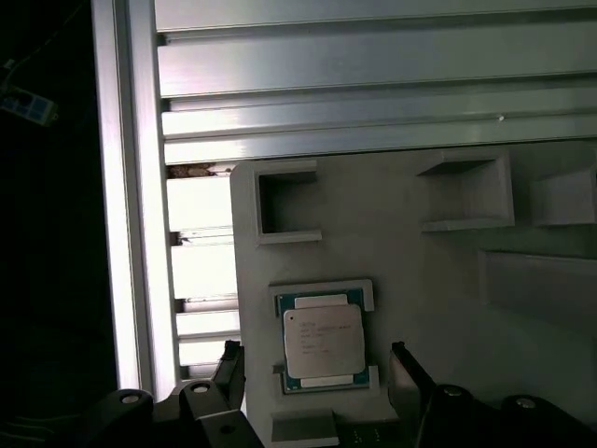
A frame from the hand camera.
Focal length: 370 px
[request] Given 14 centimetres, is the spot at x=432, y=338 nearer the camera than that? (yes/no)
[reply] No.
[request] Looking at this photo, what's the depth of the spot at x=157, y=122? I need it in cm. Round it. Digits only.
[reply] 22
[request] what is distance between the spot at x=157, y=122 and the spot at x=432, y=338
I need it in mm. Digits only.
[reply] 207
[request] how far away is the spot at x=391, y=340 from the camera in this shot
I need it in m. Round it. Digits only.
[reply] 0.21
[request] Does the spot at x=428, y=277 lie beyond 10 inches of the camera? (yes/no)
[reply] No.
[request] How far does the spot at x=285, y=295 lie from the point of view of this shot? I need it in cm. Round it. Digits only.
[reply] 20
